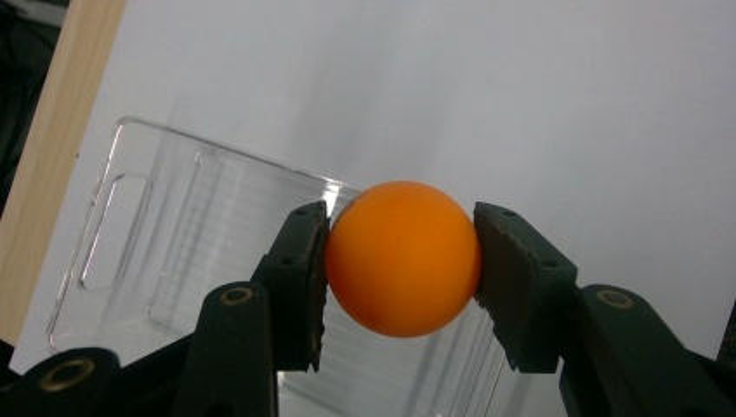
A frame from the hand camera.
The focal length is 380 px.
[request] distance pixel (710, 291) and pixel (271, 35)
Report lengths in millimetres.
[reply] 351
[request] distance pixel (184, 148) and pixel (33, 98)
Report lengths in millimetres.
[reply] 1411
[request] distance pixel (252, 183) and pixel (63, 188)
Report lengths in millimetres.
[reply] 217
[request] What distance separates pixel (403, 372) from the camera in millimetres?
[reply] 262
[request] between pixel (252, 183) and pixel (33, 98) which is further from camera
[reply] pixel (33, 98)
